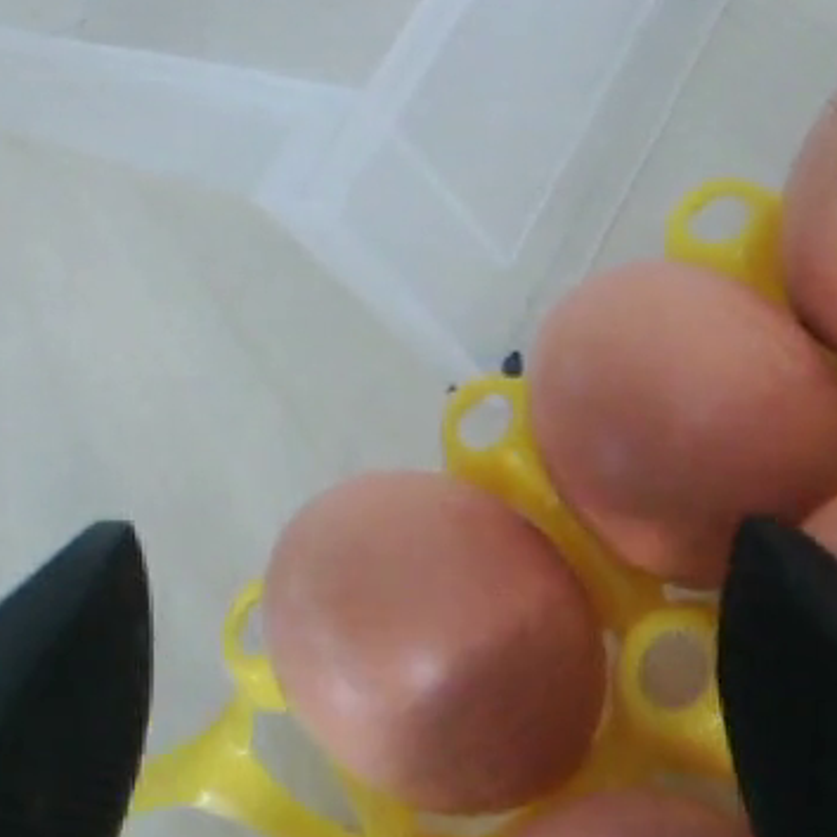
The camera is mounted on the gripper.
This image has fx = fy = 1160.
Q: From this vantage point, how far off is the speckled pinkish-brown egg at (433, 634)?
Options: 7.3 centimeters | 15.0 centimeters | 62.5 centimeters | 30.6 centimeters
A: 15.0 centimeters
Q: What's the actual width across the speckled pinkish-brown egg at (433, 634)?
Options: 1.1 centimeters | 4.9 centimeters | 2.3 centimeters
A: 4.9 centimeters
